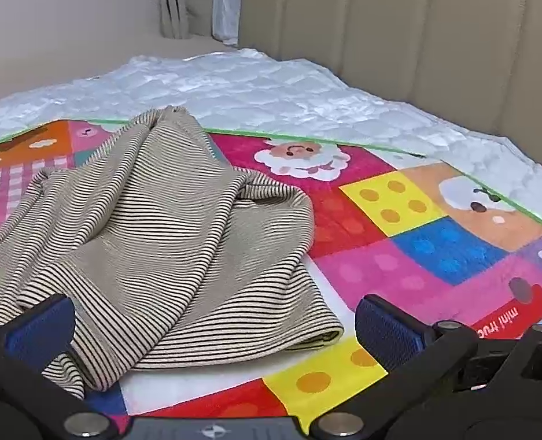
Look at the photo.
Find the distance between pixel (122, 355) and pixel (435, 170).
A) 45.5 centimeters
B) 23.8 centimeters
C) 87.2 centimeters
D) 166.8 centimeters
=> A)
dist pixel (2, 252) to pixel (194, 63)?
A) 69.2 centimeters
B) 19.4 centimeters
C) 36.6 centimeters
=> A)
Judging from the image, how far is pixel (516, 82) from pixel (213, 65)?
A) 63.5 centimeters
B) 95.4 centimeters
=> A)
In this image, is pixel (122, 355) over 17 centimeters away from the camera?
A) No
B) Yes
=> B)
